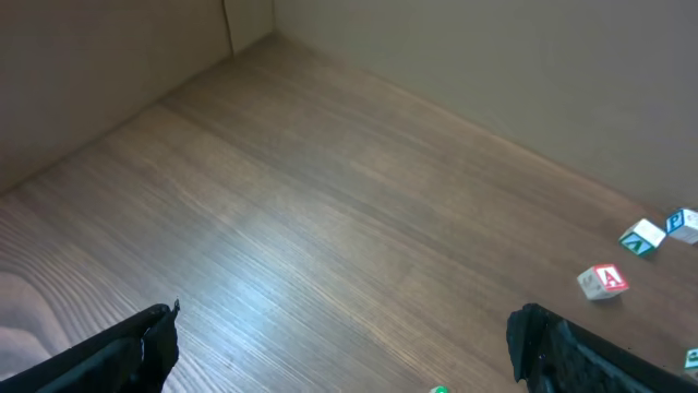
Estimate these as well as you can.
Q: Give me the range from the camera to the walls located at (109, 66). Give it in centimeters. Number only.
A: 47.3
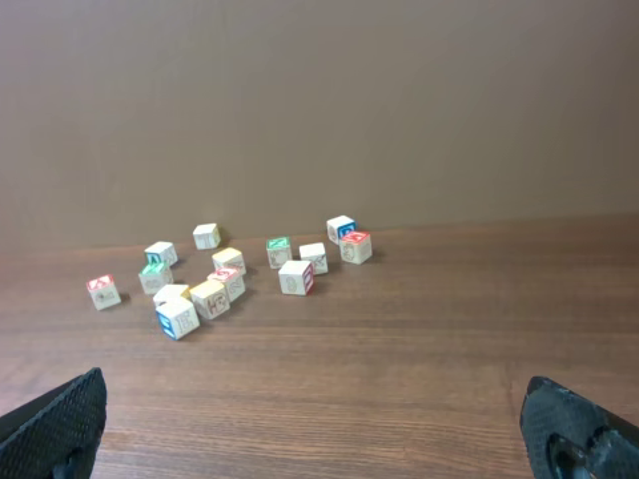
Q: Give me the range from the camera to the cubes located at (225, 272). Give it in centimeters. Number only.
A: 51.8
